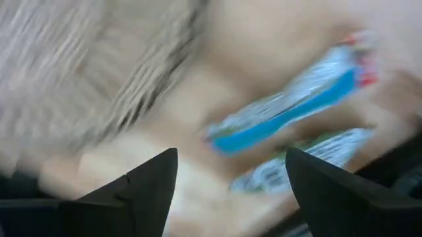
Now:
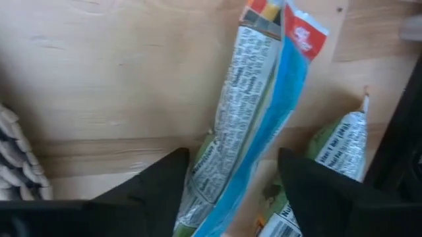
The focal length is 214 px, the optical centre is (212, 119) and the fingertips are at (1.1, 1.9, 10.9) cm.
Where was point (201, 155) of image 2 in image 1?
[267, 98]
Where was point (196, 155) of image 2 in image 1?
[265, 97]
